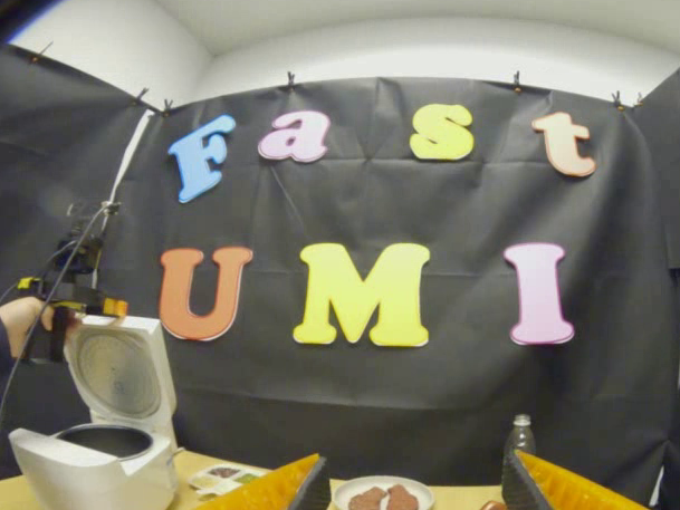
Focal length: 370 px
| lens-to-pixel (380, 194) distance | 1066 mm |
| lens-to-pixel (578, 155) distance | 981 mm |
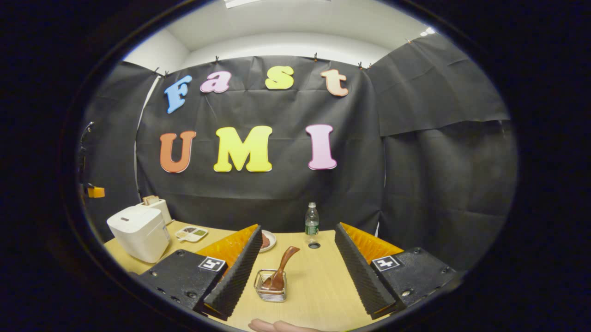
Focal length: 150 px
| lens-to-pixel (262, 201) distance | 870 mm |
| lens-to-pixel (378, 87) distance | 893 mm |
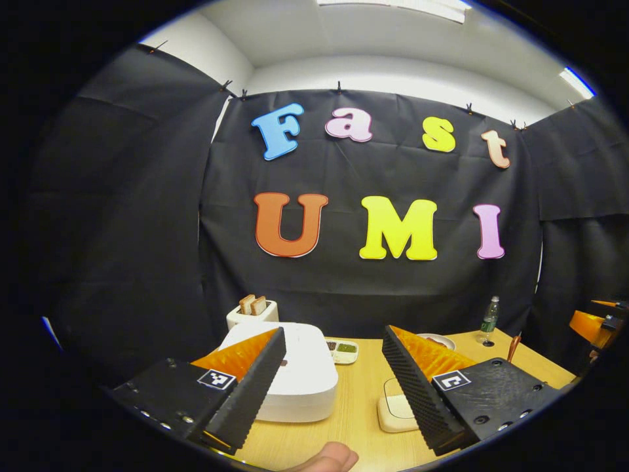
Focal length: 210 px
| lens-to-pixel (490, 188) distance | 767 mm |
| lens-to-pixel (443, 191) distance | 815 mm |
